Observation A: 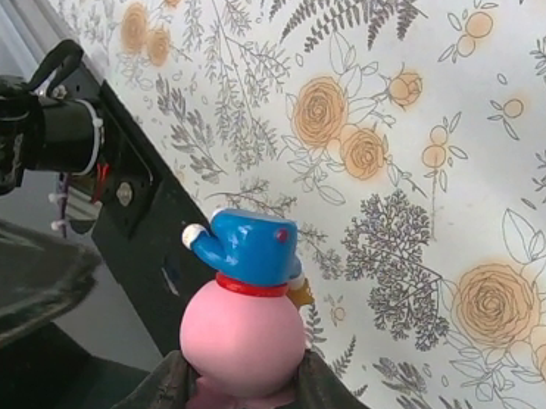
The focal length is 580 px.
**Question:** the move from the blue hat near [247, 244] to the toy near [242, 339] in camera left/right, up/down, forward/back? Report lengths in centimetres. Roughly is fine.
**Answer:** 0 centimetres to the left, then 2 centimetres down, then 0 centimetres back

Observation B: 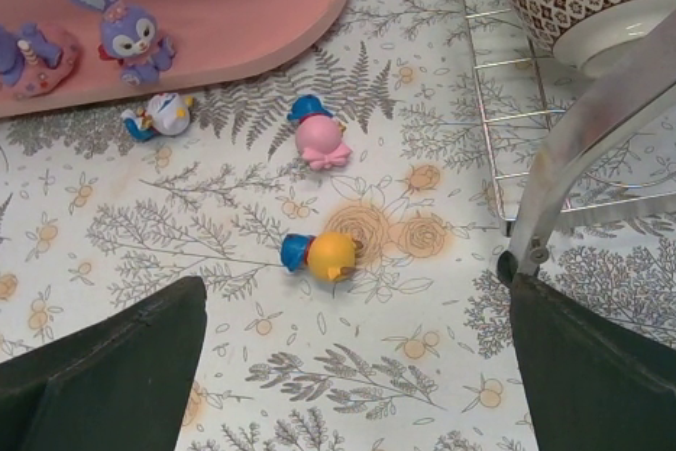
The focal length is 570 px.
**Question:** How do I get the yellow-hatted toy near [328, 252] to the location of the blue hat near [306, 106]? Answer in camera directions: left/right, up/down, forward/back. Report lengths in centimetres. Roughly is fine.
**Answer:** 2 centimetres to the left, then 9 centimetres up, then 5 centimetres forward

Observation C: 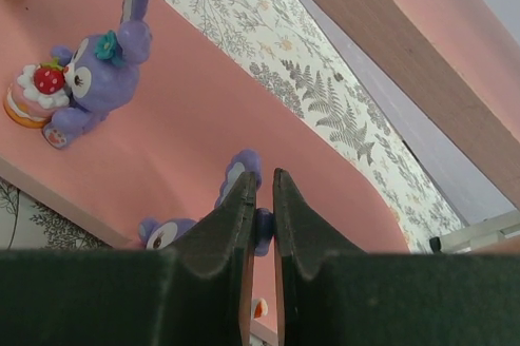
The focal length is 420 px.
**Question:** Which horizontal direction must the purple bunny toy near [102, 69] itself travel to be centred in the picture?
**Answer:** right

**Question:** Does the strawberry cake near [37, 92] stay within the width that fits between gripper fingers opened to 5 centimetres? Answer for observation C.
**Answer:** yes

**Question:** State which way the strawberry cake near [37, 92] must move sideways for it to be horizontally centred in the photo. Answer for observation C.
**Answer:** right

